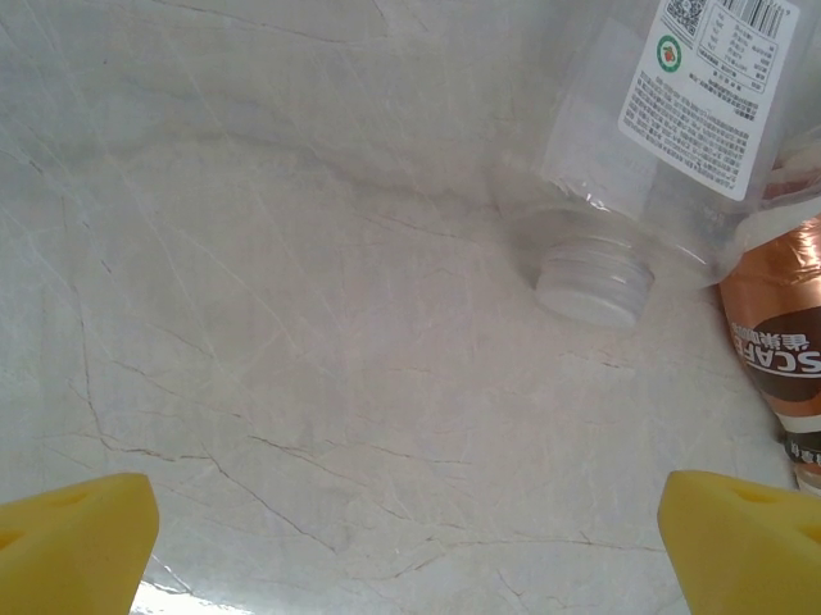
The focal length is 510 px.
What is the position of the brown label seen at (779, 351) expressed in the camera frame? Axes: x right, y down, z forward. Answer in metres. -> (0.160, 0.018, 0.212)
